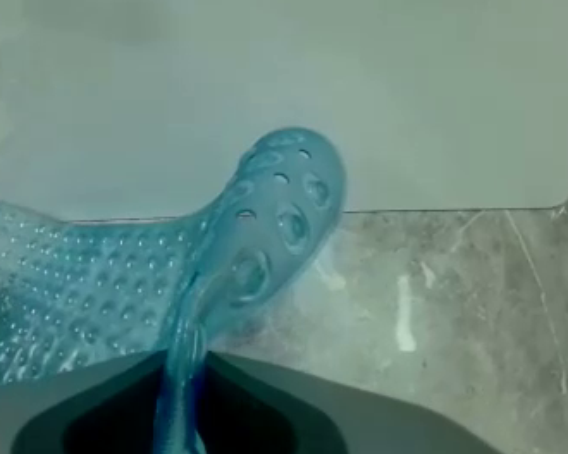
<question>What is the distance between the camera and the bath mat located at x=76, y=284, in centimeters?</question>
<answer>approximately 34.5 cm</answer>
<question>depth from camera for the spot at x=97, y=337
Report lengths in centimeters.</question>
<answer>approximately 28.3 cm</answer>
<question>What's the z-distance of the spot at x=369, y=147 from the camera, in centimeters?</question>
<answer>approximately 28.7 cm</answer>
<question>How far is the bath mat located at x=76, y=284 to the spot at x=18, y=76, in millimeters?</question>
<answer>approximately 355 mm</answer>
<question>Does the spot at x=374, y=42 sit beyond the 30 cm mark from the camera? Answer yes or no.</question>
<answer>no</answer>
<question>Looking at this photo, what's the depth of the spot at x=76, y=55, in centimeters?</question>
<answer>approximately 20.5 cm</answer>
